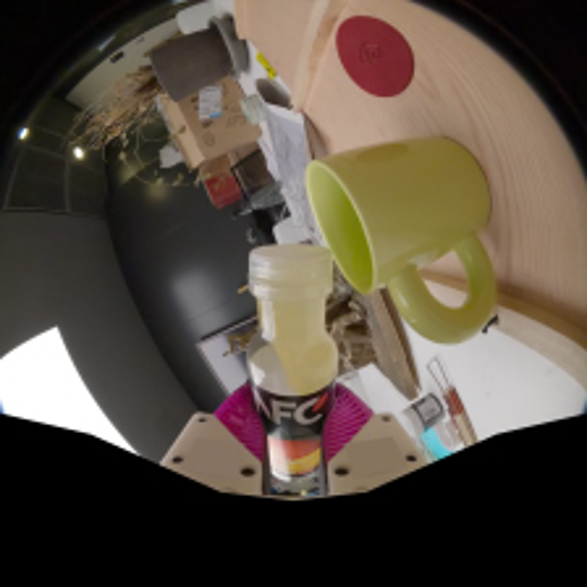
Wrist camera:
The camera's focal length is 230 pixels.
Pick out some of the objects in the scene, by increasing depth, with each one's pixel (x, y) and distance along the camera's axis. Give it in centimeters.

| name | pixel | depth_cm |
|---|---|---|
| yellow-green mug | [381, 210] | 7.9 |
| white paper sheet | [286, 129] | 33.3 |
| cardboard box | [197, 140] | 57.8 |
| red box | [224, 189] | 179.1 |

